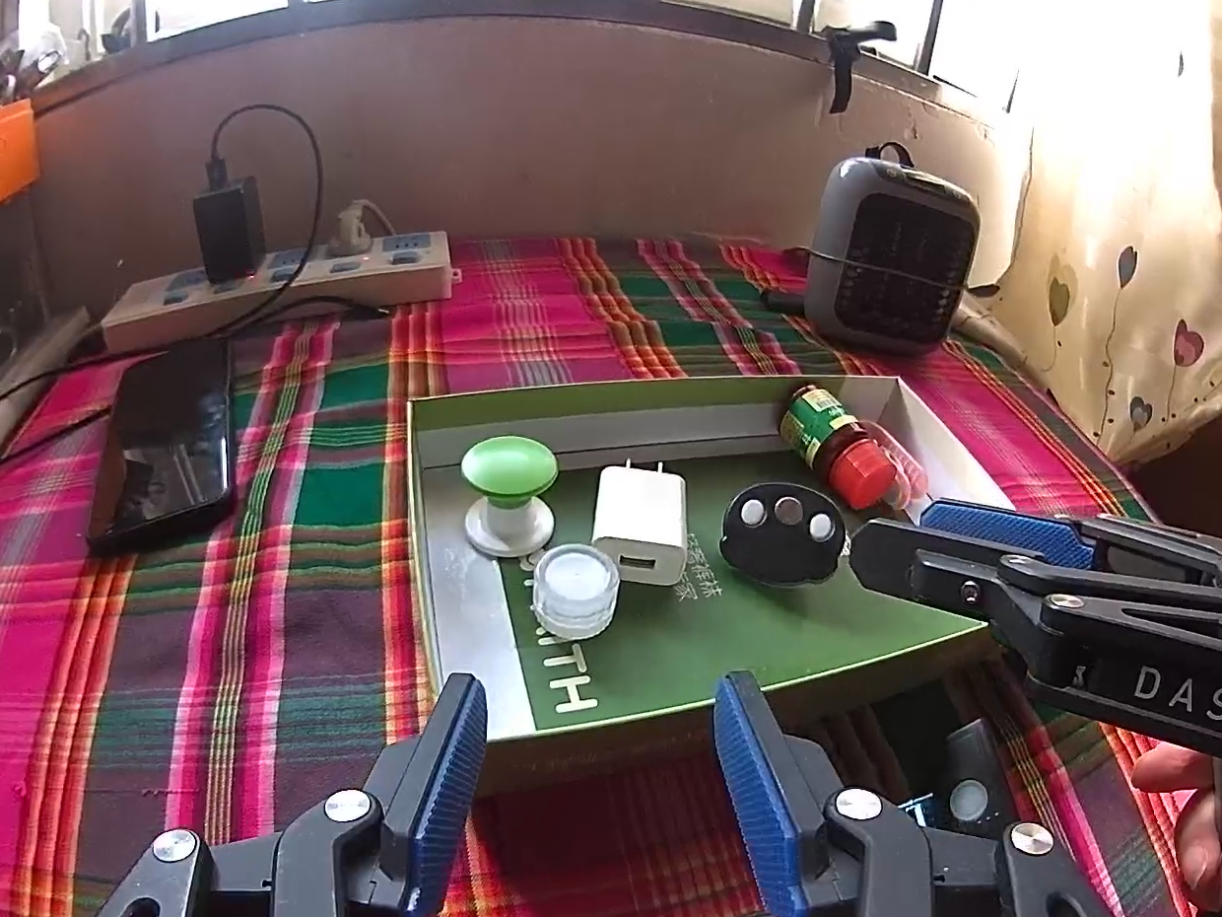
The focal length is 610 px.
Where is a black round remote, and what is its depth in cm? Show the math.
Location: (784, 532)
Opposite edges: (781, 482), (781, 586)
Span in the image = 586 - 482 = 104 px
Actual span: about 3.9 cm
Depth = focal length * actual span / span in the image = 610 * 3.9 / 104 = 22.9 cm
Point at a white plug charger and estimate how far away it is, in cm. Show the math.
Location: (642, 523)
Opposite edges: (636, 583), (645, 471)
Span in the image = sqrt((645 - 636)^2 + (583 - 471)^2) = 112 px
Actual span: about 4.2 cm
Depth = focal length * actual span / span in the image = 610 * 4.2 / 112 = 22.9 cm
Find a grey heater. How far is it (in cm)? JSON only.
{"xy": [893, 256], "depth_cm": 33.3}
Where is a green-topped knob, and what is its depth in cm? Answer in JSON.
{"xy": [508, 468], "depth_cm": 20.7}
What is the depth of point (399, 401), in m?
0.281
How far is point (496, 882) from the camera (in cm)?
14.2
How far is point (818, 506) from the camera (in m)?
0.220
